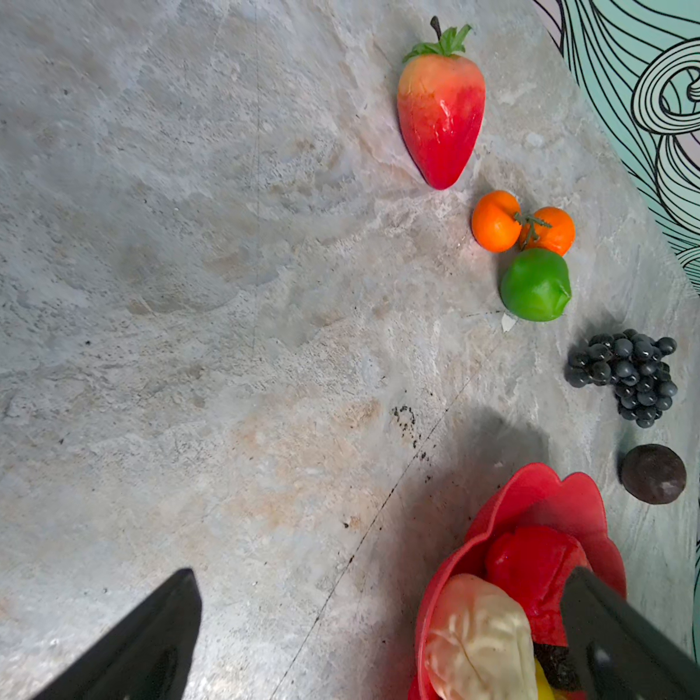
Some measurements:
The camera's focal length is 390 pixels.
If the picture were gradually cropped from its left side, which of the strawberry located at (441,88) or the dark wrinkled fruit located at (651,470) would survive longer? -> the dark wrinkled fruit
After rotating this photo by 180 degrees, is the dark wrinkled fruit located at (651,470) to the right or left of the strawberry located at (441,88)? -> left
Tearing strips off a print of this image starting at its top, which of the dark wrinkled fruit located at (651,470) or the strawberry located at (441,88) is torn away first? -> the strawberry
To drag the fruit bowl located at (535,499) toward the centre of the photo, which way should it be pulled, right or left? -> left
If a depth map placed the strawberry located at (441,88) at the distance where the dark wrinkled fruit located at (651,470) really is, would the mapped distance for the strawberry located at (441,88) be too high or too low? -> too high
